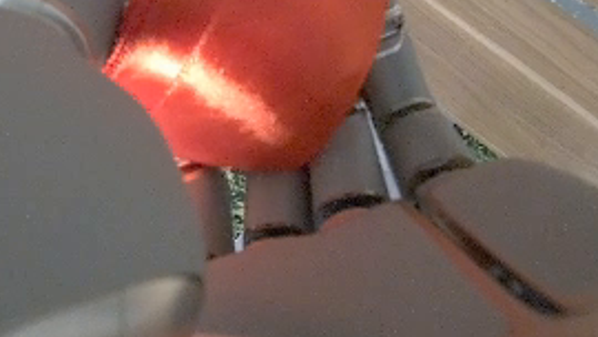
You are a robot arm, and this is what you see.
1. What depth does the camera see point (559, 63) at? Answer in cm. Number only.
48.7
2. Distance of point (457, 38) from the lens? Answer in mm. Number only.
535
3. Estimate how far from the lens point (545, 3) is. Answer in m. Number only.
0.431
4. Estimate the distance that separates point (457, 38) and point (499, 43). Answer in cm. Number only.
4.1
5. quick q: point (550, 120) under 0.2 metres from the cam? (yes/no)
No
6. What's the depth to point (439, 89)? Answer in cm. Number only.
63.7
